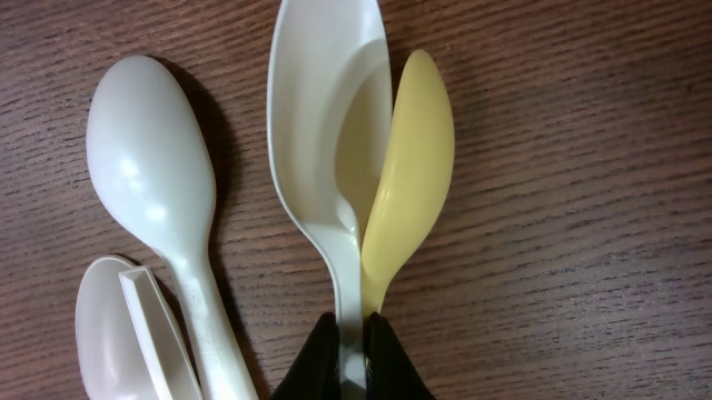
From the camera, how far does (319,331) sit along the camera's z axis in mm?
80

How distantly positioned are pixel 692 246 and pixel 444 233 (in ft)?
0.228

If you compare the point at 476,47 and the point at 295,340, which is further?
the point at 295,340

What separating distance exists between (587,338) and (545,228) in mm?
38

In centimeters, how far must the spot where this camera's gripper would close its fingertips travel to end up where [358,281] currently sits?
1.3

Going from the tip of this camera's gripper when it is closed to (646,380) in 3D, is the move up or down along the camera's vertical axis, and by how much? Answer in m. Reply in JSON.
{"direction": "down", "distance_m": 0.021}

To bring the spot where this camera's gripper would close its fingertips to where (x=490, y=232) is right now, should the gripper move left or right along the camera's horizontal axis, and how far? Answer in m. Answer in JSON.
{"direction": "right", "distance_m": 0.039}

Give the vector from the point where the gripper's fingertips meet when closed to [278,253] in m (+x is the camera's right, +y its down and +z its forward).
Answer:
(-0.022, -0.018, 0.013)

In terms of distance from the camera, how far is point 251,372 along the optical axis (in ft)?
0.384

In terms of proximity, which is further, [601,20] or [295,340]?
[295,340]

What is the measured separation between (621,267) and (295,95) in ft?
0.340

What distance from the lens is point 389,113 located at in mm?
93

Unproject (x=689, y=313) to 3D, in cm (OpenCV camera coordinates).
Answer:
(9.9, 3.4, 10.5)

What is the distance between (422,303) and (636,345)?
0.066 meters

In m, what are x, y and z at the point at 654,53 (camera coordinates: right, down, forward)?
(0.077, -0.037, 0.091)

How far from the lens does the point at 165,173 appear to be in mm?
92

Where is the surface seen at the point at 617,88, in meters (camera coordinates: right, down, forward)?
(0.069, -0.029, 0.093)

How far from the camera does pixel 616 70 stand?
3.62 inches

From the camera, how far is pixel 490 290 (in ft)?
0.350

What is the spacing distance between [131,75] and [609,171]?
0.427ft

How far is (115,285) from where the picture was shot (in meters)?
0.110

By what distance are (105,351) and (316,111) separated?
0.098 meters

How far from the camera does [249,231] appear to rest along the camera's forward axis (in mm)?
106

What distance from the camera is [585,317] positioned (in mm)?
107
